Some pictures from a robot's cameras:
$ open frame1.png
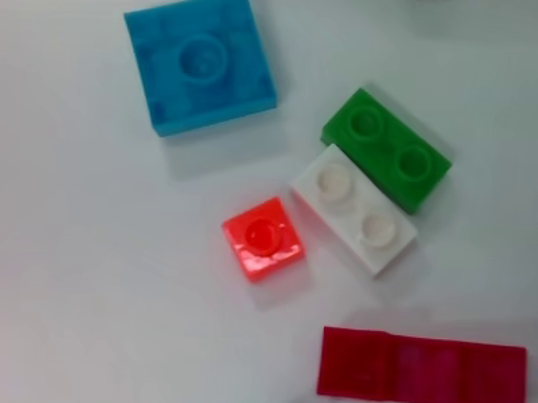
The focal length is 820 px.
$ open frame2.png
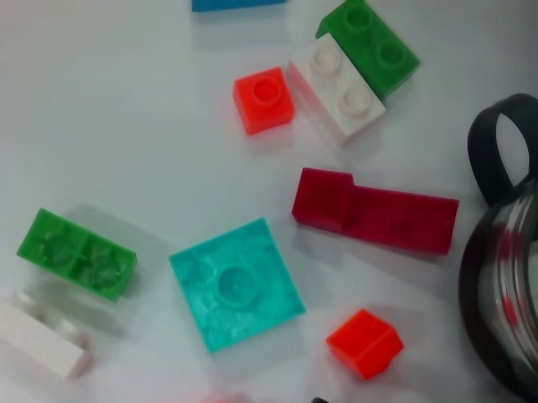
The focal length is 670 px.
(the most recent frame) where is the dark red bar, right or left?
right
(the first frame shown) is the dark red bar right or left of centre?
right
